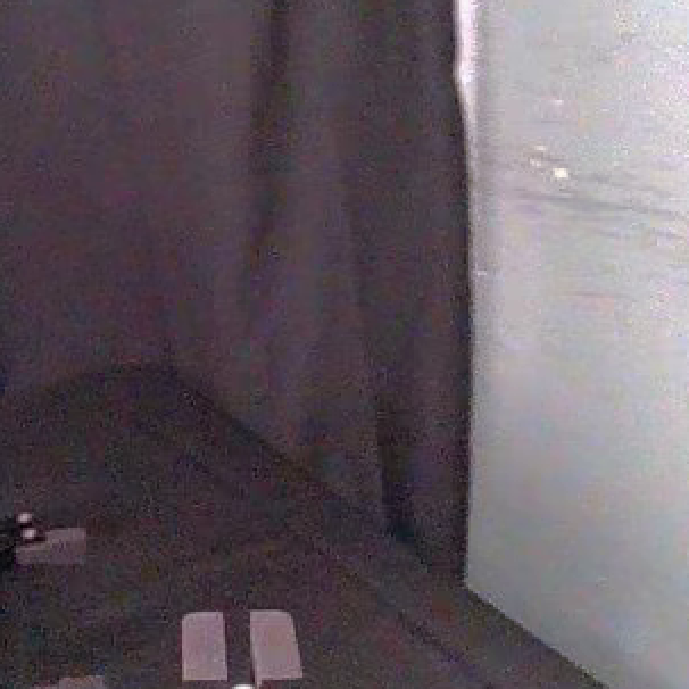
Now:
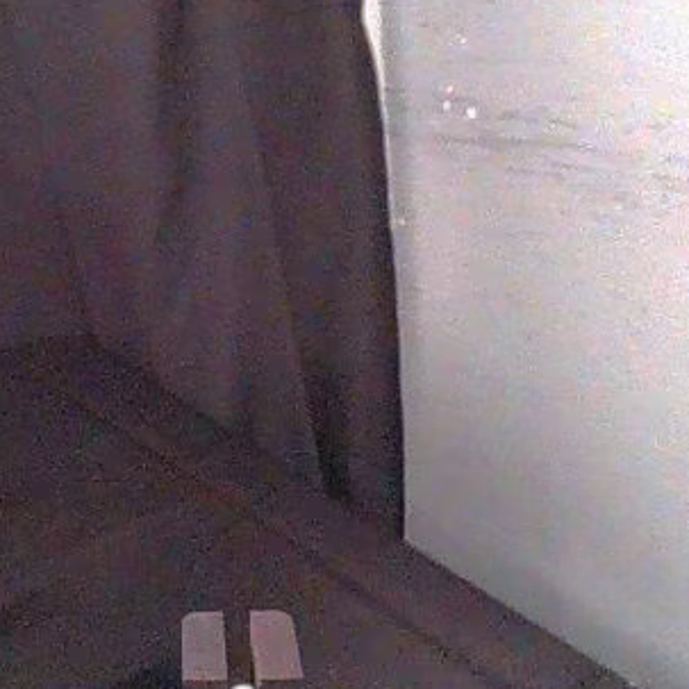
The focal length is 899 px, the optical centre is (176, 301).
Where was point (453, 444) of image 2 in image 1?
[521, 495]
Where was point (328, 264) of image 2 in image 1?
[407, 310]
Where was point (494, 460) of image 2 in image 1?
[563, 515]
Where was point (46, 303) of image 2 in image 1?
[128, 331]
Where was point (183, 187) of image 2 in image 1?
[268, 226]
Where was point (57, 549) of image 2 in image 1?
[142, 579]
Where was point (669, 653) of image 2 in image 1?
out of view
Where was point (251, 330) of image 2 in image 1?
[325, 369]
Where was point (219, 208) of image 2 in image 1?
[303, 248]
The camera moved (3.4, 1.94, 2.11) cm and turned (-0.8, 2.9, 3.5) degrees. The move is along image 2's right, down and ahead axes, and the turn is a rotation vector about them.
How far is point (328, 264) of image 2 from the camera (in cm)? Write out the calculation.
Match in image 1: (407, 310)
Lens distortion: small
Corrected for the turn = (407, 310) rotated by (0.8, -2.9, -3.5) degrees = (359, 285)
Shift in x = 359 - 328 = 31 px
Pixels from centre = 359 - 176 = 183 px
Depth = (focal length · move right - pixels from centre · move ahead) / shift = (899 · 3.4 - 183 · 2.11) / 31 = (3056.6 - 386.13) / 31 = 2670.47 / 31 = 86.1 cm
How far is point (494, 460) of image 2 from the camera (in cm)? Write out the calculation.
Match in image 1: (563, 515)
Lens distortion: small
Corrected for the turn = (563, 515) rotated by (0.8, -2.9, -3.5) degrees = (521, 476)
Shift in x = 521 - 494 = 27 px
Pixels from centre = 521 - 176 = 345 px
Depth = (focal length · move right - pixels from centre · move ahead) / shift = (899 · 3.4 - 345 · 2.11) / 27 = (3056.6 - 727.95) / 27 = 2328.65 / 27 = 86.2 cm
